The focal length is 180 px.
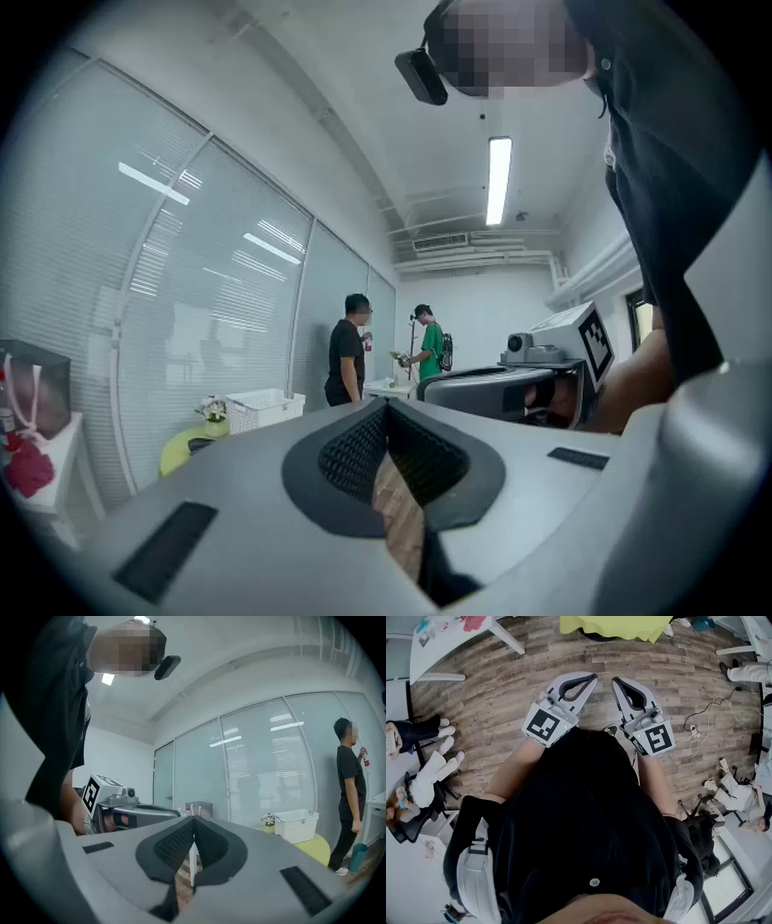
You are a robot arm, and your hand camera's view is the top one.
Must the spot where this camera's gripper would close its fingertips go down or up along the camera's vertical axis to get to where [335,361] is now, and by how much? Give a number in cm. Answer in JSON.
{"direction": "down", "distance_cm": 36.3}

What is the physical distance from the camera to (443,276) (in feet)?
11.181

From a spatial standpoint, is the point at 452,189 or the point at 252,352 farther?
the point at 452,189

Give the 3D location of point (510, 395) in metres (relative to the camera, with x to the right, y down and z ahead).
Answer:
(0.078, 0.055, 0.096)

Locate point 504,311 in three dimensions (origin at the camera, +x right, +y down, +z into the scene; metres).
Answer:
(2.072, 0.035, 2.880)

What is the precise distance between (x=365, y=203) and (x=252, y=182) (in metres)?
1.768

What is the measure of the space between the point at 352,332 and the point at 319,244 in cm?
93.9

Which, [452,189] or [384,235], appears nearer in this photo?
[452,189]

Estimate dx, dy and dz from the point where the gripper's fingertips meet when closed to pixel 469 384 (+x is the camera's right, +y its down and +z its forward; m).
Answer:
(0.044, -0.006, -0.007)

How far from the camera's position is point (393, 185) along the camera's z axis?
2270mm

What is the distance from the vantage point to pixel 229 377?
84.4 cm

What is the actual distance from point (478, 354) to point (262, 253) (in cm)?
325.1

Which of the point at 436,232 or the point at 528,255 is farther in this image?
the point at 436,232

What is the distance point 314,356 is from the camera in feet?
4.981

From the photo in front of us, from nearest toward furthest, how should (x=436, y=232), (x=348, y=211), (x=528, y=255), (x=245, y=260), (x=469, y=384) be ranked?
1. (x=469, y=384)
2. (x=245, y=260)
3. (x=348, y=211)
4. (x=528, y=255)
5. (x=436, y=232)

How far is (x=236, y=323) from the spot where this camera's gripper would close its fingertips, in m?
1.239

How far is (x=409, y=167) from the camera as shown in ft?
6.847

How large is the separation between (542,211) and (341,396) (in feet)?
12.307

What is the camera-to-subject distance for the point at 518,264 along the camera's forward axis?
2.934 metres

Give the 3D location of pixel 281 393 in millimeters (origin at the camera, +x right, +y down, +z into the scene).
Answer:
(-630, 505, 949)

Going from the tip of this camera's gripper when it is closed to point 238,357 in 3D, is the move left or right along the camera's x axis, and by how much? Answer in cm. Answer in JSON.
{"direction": "left", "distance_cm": 92.1}

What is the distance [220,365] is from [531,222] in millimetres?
4248

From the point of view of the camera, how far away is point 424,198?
8.401 ft

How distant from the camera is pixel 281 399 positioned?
3.067 ft

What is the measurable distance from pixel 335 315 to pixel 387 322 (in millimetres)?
1389

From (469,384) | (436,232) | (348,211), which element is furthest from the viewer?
(436,232)

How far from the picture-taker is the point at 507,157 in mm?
1199
